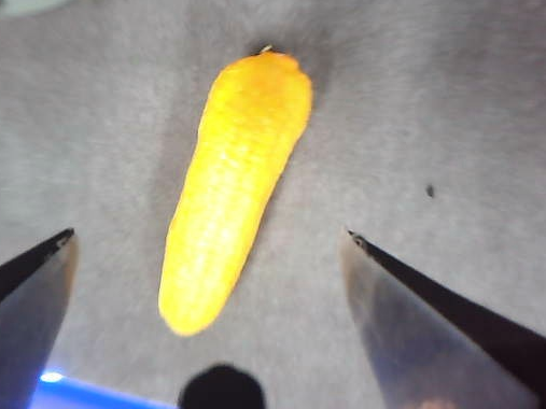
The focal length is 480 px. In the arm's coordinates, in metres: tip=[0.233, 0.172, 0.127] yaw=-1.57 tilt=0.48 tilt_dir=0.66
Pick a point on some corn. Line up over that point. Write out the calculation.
Corn: at (234, 182)
Spot straight below the gripper: (291, 210)
Error right in the image ≈ -0.019 m
Error up in the image ≈ 0.015 m
Image right, in the arm's axes = (cos(yaw), sin(yaw)) = (cos(-1.57), sin(-1.57)) = (0.001, -1.000)
Image up, in the arm's axes = (-sin(yaw), cos(yaw)) = (1.000, 0.001)
Move = error right · image right + error up · image up = -0.019 · (0.001, -1.000) + 0.015 · (1.000, 0.001) = (0.015, 0.019) m
New position = tip + move = (0.233, 0.172) + (0.015, 0.019) = (0.248, 0.191) m
Distance to move = √(0.015² + 0.019²) = 0.024 m
Already lined up (within 0.02 m)? 0.024 ≥ 0.02, so no
